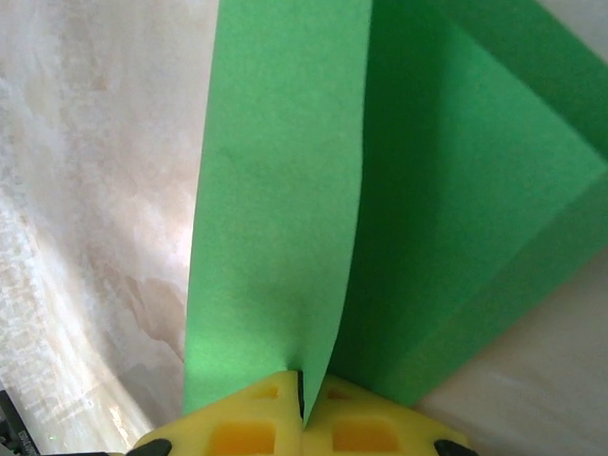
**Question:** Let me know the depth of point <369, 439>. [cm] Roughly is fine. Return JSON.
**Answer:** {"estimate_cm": 7}

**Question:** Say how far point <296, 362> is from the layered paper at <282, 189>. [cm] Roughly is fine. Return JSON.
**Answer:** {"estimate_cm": 4}

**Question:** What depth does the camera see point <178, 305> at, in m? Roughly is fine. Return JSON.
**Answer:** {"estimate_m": 0.13}

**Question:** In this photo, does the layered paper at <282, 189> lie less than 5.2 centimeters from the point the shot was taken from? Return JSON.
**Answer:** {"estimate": false}

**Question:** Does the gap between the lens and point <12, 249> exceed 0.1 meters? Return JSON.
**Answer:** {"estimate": true}

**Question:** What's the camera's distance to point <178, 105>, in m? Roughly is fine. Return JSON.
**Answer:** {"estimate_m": 0.11}

